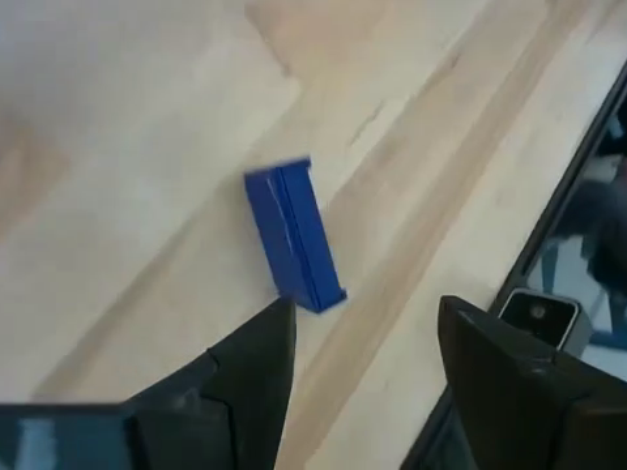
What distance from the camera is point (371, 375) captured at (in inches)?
9.11

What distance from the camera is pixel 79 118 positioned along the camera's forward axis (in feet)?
0.511

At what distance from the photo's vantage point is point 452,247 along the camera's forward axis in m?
0.258

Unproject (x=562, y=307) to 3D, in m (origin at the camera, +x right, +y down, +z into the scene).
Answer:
(0.149, 0.043, 0.244)

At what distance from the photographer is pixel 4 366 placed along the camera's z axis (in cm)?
14.8

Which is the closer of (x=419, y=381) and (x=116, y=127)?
(x=116, y=127)

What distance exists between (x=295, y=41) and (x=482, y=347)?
0.167 metres

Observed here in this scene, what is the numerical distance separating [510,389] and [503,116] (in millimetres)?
250

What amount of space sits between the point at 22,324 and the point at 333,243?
0.432 ft

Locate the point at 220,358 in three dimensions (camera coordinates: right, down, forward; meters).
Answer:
(-0.016, 0.021, 0.071)

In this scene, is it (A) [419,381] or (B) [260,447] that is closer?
(B) [260,447]

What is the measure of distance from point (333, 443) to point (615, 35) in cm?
39.3

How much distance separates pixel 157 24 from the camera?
167mm

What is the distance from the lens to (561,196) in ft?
1.041

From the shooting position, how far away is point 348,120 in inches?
8.43

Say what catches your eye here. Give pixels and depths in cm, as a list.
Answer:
- dark blue clock (293, 235): 16.7 cm

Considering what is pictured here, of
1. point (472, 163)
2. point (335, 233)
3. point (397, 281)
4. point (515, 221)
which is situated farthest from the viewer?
point (515, 221)

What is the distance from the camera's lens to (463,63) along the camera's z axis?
0.255 meters
